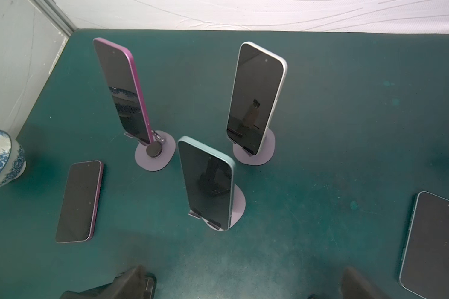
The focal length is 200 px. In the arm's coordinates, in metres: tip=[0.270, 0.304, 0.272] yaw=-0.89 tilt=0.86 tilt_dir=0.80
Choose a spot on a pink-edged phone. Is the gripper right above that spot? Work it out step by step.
Pink-edged phone: pixel (75, 227)
Going straight down, the gripper lands at: (262, 261)
Error right in the picture ~ -0.355 m
Error up in the picture ~ 0.052 m
Picture right, in the arm's axes = (cos(yaw), sin(yaw)) = (cos(-0.89), sin(-0.89)) = (0.629, -0.777)
Picture up, in the arm's axes = (-sin(yaw), cos(yaw)) = (0.777, 0.629)
Move = error right * picture right + error up * picture up = -0.355 * (0.629, -0.777) + 0.052 * (0.777, 0.629) = (-0.183, 0.309) m
Goal = tip + move = (0.270, 0.304) + (-0.183, 0.309) = (0.087, 0.613) m
Distance to move = sqrt((-0.183)**2 + 0.309**2) = 0.359 m
Lined up (within 0.02 m)? 0.359 >= 0.02, so no
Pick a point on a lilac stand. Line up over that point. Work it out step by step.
Lilac stand: pixel (153, 164)
Going straight down, the gripper lands at: (262, 261)
Error right in the picture ~ -0.217 m
Error up in the picture ~ 0.168 m
Picture right, in the arm's axes = (cos(yaw), sin(yaw)) = (cos(-0.89), sin(-0.89)) = (0.629, -0.777)
Picture up, in the arm's axes = (-sin(yaw), cos(yaw)) = (0.777, 0.629)
Move = error right * picture right + error up * picture up = -0.217 * (0.629, -0.777) + 0.168 * (0.777, 0.629) = (-0.006, 0.274) m
Goal = tip + move = (0.270, 0.304) + (-0.006, 0.274) = (0.264, 0.578) m
Distance to move = sqrt((-0.006)**2 + 0.274**2) = 0.274 m
Lined up before the move (within 0.02 m)? 0.274 >= 0.02, so no
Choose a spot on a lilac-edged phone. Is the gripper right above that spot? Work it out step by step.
Lilac-edged phone: pixel (115, 57)
Going straight down, the gripper lands at: (262, 261)
Error right in the picture ~ -0.178 m
Error up in the picture ~ 0.234 m
Picture right, in the arm's axes = (cos(yaw), sin(yaw)) = (cos(-0.89), sin(-0.89)) = (0.629, -0.777)
Picture up, in the arm's axes = (-sin(yaw), cos(yaw)) = (0.777, 0.629)
Move = error right * picture right + error up * picture up = -0.178 * (0.629, -0.777) + 0.234 * (0.777, 0.629) = (0.070, 0.285) m
Goal = tip + move = (0.270, 0.304) + (0.070, 0.285) = (0.340, 0.589) m
Distance to move = sqrt(0.070**2 + 0.285**2) = 0.293 m
Lined up (within 0.02 m)? 0.293 >= 0.02, so no
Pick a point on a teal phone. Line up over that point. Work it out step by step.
Teal phone: pixel (207, 166)
Going straight down, the gripper lands at: (262, 261)
Error right in the picture ~ -0.050 m
Error up in the picture ~ 0.095 m
Picture right, in the arm's axes = (cos(yaw), sin(yaw)) = (cos(-0.89), sin(-0.89)) = (0.629, -0.777)
Picture up, in the arm's axes = (-sin(yaw), cos(yaw)) = (0.777, 0.629)
Move = error right * picture right + error up * picture up = -0.050 * (0.629, -0.777) + 0.095 * (0.777, 0.629) = (0.042, 0.099) m
Goal = tip + move = (0.270, 0.304) + (0.042, 0.099) = (0.312, 0.403) m
Distance to move = sqrt(0.042**2 + 0.099**2) = 0.108 m
Lined up before the move (within 0.02 m)? 0.108 >= 0.02, so no
